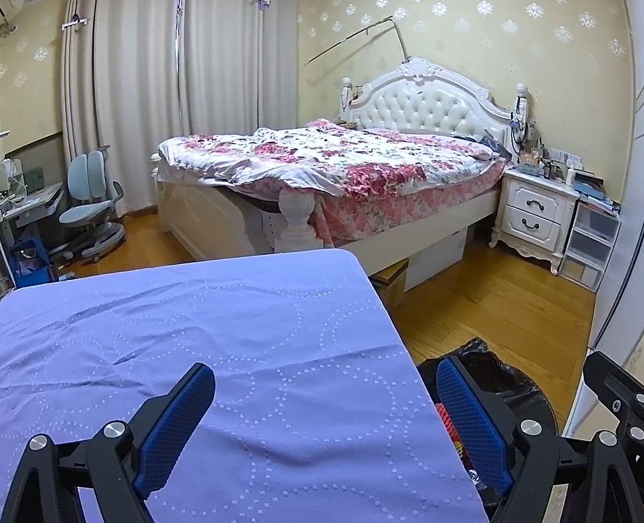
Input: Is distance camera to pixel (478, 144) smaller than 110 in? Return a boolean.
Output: true
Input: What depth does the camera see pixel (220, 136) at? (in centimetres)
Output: 198.6
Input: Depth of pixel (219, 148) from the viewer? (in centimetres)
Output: 146.8
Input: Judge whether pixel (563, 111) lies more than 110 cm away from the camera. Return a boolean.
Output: true
